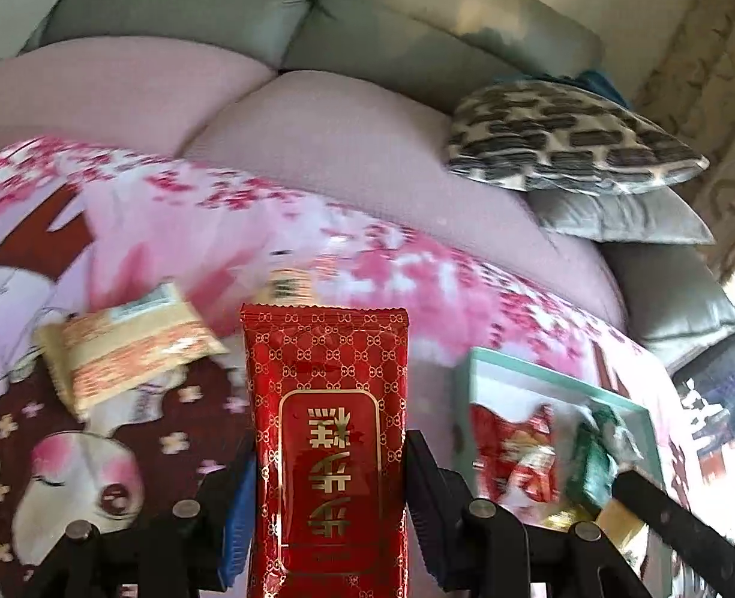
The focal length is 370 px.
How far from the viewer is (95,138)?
1.120 ft

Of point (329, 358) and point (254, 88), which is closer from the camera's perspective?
point (329, 358)

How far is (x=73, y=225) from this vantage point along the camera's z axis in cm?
21.9

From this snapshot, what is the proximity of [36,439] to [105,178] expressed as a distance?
9.60 inches

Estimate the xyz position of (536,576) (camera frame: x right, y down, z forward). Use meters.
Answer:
(0.041, 0.060, 0.060)

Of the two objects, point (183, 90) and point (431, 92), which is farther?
point (431, 92)

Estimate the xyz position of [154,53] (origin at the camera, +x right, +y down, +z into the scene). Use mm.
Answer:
(-416, -536, 550)

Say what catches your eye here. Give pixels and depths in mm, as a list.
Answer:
- beige biscuit pack (132,346): 164 mm
- patterned pillow (572,137): 451 mm
- pink cartoon-print cloth (31,293): 170 mm
- red foil packet (328,461): 100 mm

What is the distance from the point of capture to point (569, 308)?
433 mm

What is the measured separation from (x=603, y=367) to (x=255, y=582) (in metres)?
0.45

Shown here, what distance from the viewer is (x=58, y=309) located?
0.577 ft

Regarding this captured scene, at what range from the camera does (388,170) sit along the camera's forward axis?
0.46m

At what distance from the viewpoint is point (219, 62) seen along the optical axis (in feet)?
2.02

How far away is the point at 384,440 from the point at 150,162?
1.174 feet

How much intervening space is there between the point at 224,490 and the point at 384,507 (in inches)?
1.89

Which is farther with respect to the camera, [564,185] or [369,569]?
[564,185]

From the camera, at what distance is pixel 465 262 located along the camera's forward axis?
1.280 feet

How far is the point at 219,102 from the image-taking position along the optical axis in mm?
518
